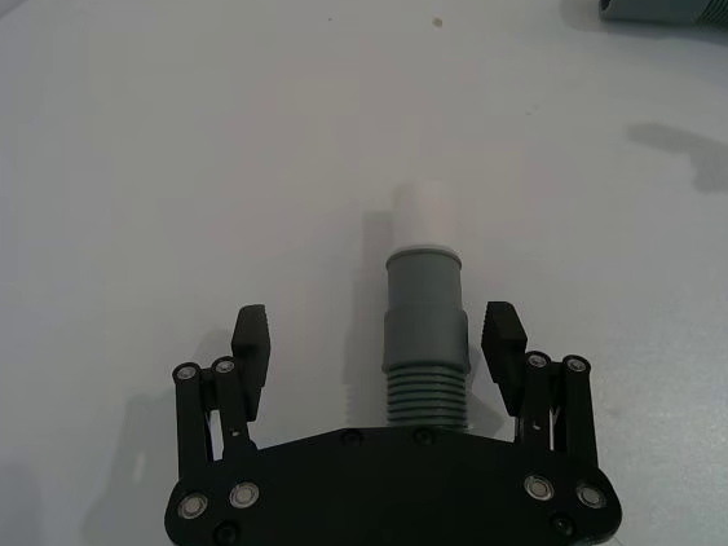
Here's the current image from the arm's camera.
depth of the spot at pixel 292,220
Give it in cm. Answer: 20.7
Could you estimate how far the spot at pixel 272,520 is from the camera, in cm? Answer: 9.0
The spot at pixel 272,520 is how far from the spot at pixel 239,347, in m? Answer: 0.070
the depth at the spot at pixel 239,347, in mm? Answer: 153
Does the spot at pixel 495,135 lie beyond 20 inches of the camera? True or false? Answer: false
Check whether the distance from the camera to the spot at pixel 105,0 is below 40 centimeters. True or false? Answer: true
